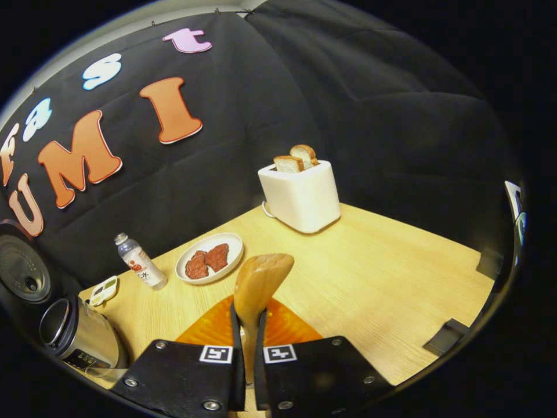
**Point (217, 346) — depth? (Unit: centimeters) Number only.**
5.9

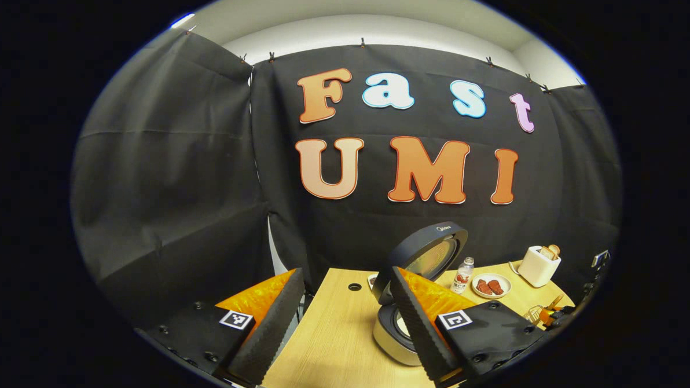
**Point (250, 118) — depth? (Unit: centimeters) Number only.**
82.4

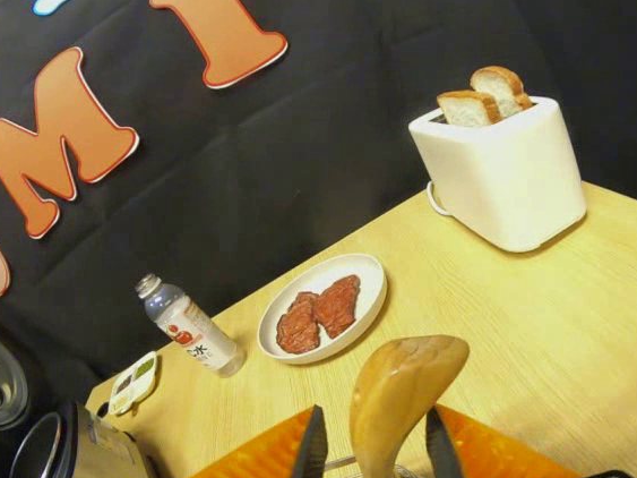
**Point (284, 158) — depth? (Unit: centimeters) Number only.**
65.4

